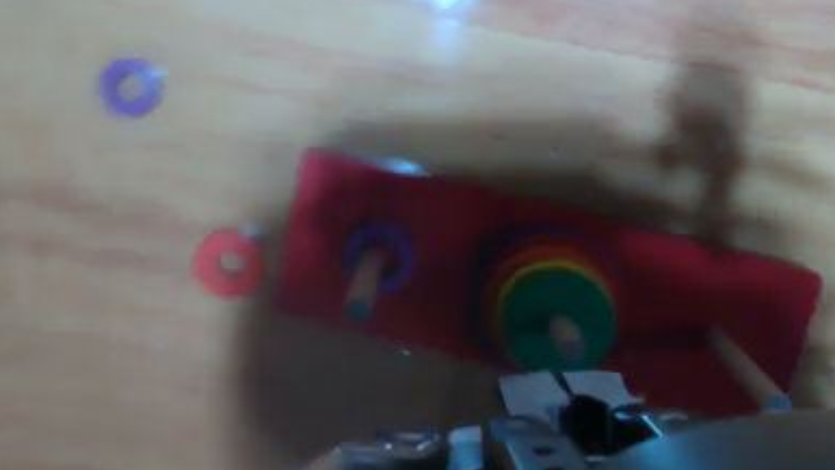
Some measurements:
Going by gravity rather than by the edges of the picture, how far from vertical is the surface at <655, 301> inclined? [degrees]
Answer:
87 deg.
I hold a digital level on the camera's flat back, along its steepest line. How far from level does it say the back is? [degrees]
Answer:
10 deg.
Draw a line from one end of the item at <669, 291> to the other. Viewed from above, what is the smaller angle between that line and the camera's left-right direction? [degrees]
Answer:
13 deg.
